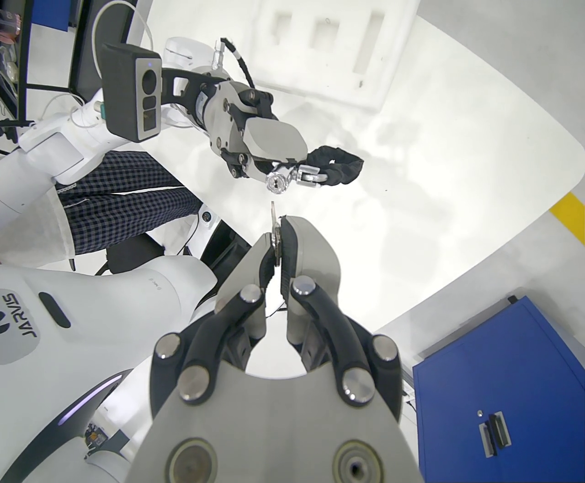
What is the range offset of the spot at x=91, y=175 behind the spot at x=169, y=271? Round it.
Answer: 15 cm.
What is the range offset of the spot at x=452, y=294 behind the spot at x=103, y=223? Round it.
Answer: 28 cm.
What is the range offset of the blue cabinet at x=498, y=379 behind the spot at x=196, y=56? Round it.
Answer: 42 cm.
What is the range offset of the spot at x=502, y=366 behind the spot at x=219, y=372? Round it.
Answer: 66 cm.
What's the 3D distance the blue cabinet at x=498, y=379 to the spot at x=502, y=366? Round it.
Answer: 5 cm.
